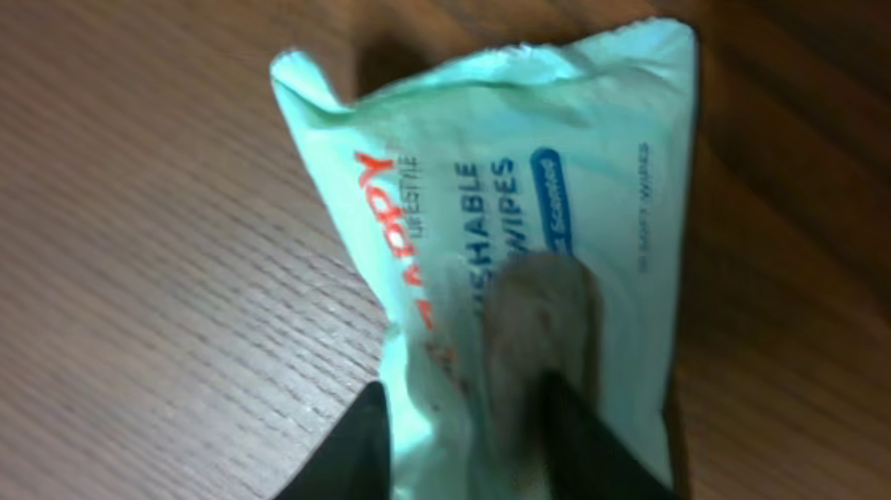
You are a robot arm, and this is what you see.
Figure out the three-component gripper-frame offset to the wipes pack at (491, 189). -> Right: 0.6 centimeters, up: 4.3 centimeters, forward: 0.7 centimeters
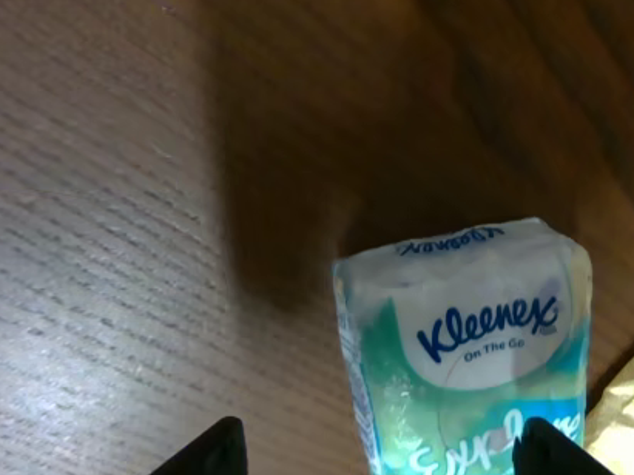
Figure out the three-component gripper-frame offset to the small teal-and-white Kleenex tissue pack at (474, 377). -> Right: 2.0 centimeters, up: 1.0 centimeters, forward: 0.9 centimeters
